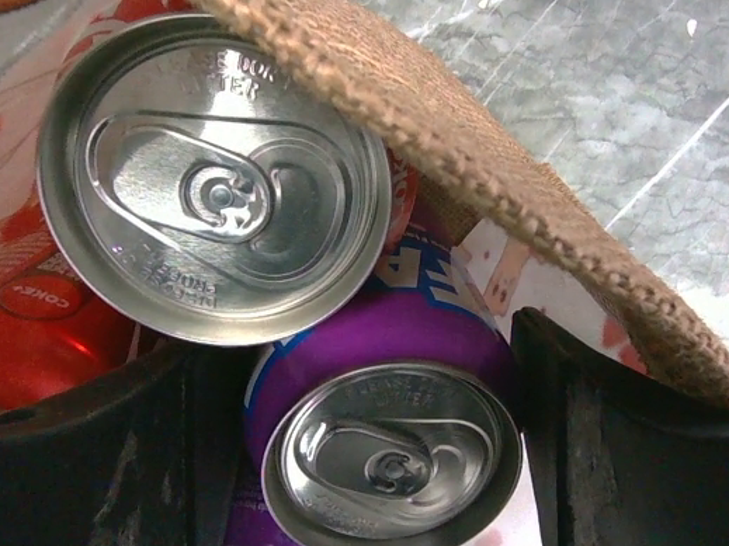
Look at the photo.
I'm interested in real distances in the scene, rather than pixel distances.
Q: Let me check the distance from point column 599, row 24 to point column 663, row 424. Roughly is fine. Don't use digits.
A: Seventeen centimetres.
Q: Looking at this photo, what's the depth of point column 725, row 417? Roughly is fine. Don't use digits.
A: Seven centimetres.
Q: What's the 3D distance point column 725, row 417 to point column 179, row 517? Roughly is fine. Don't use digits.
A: Nine centimetres.
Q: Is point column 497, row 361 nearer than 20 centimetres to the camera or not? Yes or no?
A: Yes.
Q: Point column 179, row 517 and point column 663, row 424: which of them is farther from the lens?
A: Point column 179, row 517.
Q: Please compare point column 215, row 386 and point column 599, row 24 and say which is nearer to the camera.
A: Point column 215, row 386.
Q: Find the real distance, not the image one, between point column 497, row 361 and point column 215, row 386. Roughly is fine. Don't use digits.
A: Six centimetres.
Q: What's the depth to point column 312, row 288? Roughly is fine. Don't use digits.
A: Ten centimetres.
